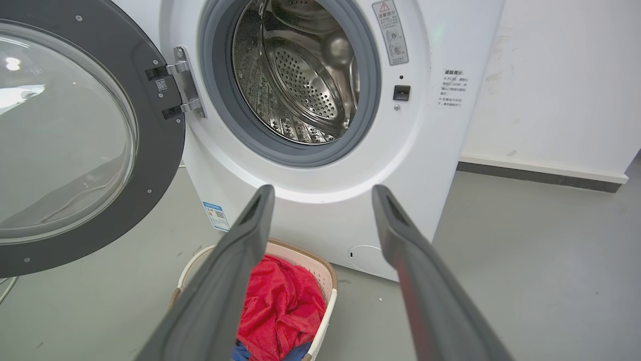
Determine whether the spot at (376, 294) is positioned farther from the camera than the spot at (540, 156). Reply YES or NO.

NO

